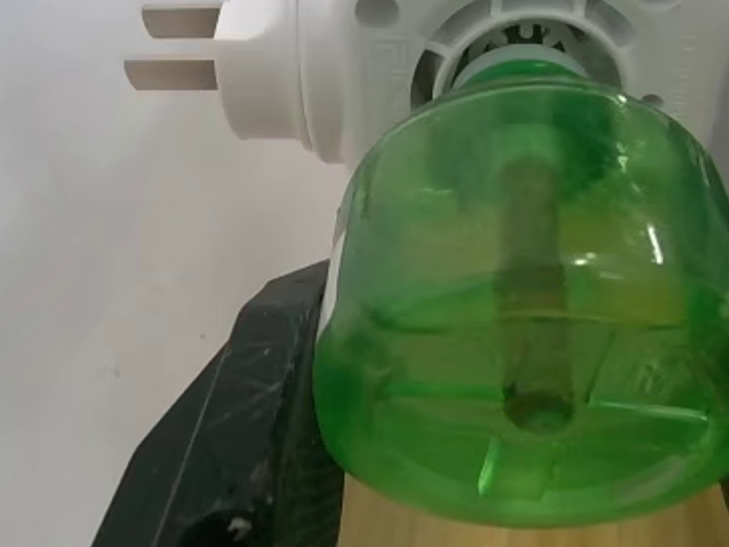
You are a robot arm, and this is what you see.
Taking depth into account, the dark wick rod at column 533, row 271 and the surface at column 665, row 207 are 0.015 m apart.
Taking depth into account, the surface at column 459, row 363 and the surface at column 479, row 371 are 0.002 m apart.
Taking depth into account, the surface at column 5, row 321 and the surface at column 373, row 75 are 0.166 m apart.
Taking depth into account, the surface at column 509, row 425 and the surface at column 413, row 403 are 0.009 m apart.
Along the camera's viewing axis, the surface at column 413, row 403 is 0.068 m out.
